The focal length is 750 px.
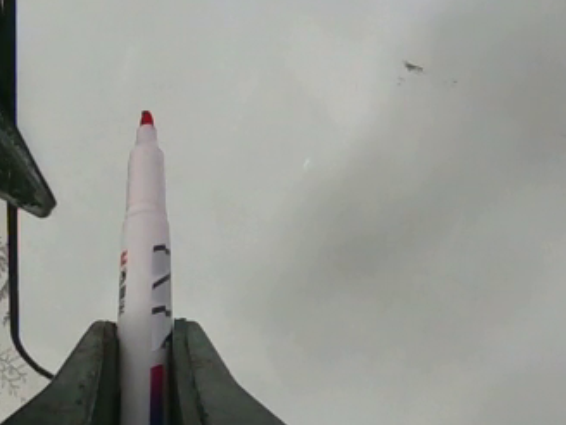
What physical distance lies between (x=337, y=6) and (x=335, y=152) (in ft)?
0.173

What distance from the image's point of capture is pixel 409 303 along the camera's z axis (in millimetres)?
295

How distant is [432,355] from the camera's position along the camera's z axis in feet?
0.985

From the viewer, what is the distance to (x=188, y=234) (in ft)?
1.053

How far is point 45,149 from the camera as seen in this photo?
0.318m

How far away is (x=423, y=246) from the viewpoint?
28.3 cm

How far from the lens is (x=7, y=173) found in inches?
12.55

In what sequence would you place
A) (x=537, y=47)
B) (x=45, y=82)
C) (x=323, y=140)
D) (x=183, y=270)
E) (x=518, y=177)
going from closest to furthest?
(x=537, y=47) → (x=518, y=177) → (x=323, y=140) → (x=45, y=82) → (x=183, y=270)

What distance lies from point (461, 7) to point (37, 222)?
21.0 centimetres

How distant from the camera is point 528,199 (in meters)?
0.260

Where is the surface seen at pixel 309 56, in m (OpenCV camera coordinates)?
(0.008, -0.053, 0.263)

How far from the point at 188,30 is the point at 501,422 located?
189 mm

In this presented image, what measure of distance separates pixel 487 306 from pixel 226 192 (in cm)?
10.6

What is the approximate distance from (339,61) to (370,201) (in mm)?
53

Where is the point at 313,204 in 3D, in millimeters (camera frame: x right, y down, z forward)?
(10, -3, 293)

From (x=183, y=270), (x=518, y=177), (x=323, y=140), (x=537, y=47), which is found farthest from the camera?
(x=183, y=270)

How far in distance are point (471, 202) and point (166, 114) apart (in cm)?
11.8

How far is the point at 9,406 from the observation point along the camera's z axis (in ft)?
1.454

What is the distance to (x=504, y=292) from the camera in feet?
0.911

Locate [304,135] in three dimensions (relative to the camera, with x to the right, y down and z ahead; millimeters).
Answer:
(6, -28, 280)

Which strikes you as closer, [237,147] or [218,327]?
[237,147]

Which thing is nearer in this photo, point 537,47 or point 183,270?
point 537,47

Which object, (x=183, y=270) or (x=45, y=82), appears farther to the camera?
(x=183, y=270)
